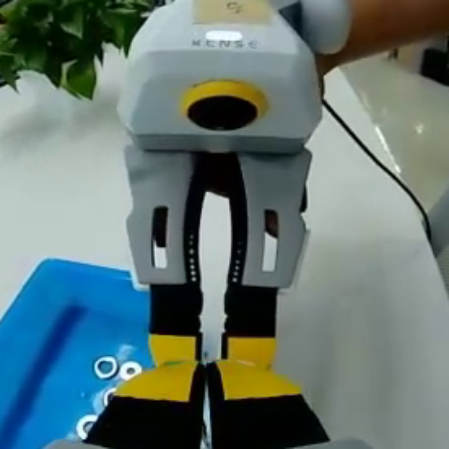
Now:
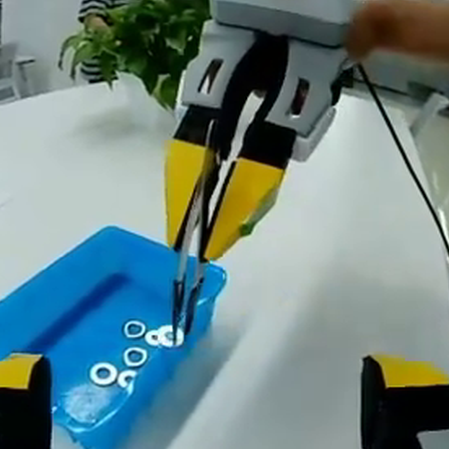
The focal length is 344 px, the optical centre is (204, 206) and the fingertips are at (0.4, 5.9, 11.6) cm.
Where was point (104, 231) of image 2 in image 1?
[43, 267]
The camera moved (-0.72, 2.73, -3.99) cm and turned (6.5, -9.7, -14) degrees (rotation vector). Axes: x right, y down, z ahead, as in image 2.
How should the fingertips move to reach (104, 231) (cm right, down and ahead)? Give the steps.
Same point in image 1: (43, 267)
Lens distortion: large, but it mostly cancels out here
Corrected for the turn = (43, 267) rotated by (-6.5, 9.7, 14) degrees = (93, 270)
Parallax in y = 270 − 231 = 39 px
Pixels from centre = 270 − 206 = 64 px
Depth = (focal length × move down − pixels from centre × move ahead) ÷ parallax = (344 × 2.73 − 64 × (-3.99)) ÷ 39 = (939.12 − (-255.36)) ÷ 39 = 1194.48 ÷ 39 = 30.6 cm
Right of the camera ≈ -9.1 cm
Down from the camera ≈ 2.3 cm
Offset = (right, down, depth) − fingertips = (-9.1, 2.3, 30.6) − (0.4, 5.9, 11.6) = (-9.5, -3.6, 19.0) cm
Is that point where the fingertips would close? no
